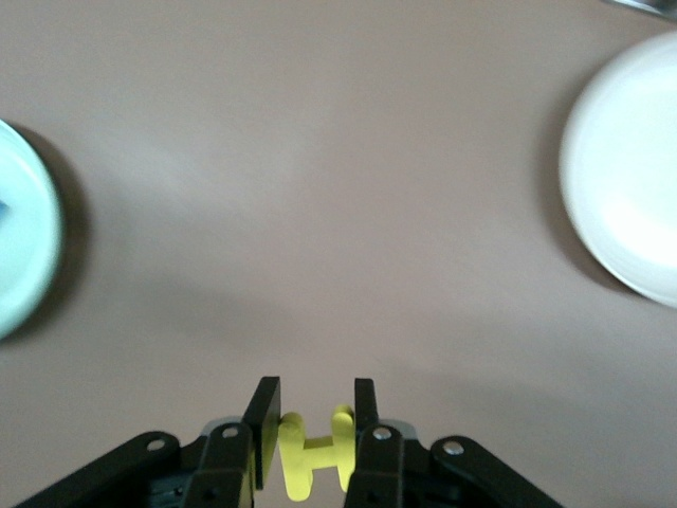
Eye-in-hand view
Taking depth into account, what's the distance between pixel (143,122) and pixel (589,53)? Around 0.364m
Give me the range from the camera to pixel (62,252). Around 0.343m
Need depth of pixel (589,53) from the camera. Around 0.318m
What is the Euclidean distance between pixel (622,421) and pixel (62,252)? Around 0.476m
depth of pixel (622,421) Around 0.320m
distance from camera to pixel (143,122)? Around 0.340m
